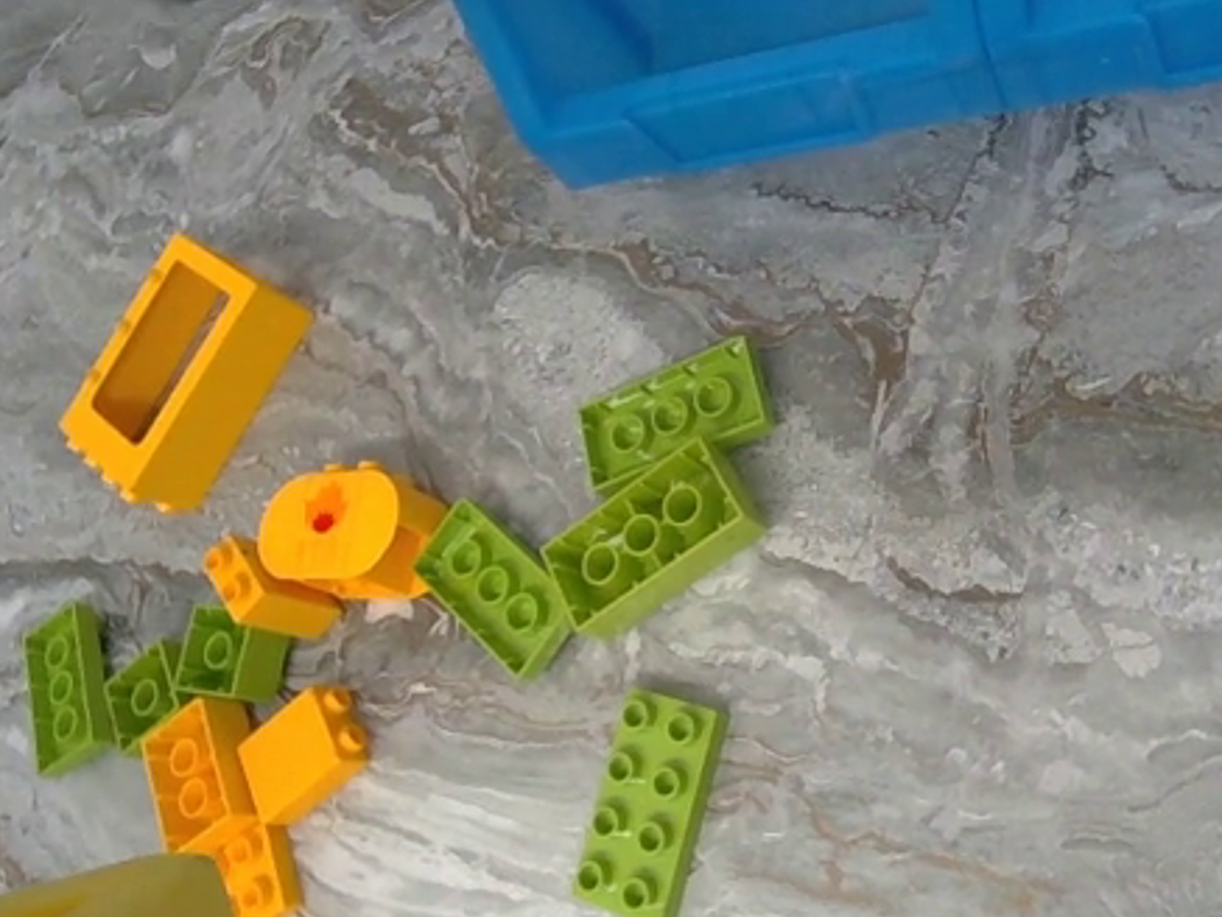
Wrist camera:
Input: Suppose the camera faces due south. Is the green brick located at x=669, y=739 on the east or west side of the orange brick located at x=308, y=747?
Output: West
Input: Consider two statements: the orange brick located at x=308, y=747 is to the right of the green brick located at x=669, y=739, and the orange brick located at x=308, y=747 is to the left of the green brick located at x=669, y=739. Which statement fails, the first claim or the second claim?
Output: The first claim
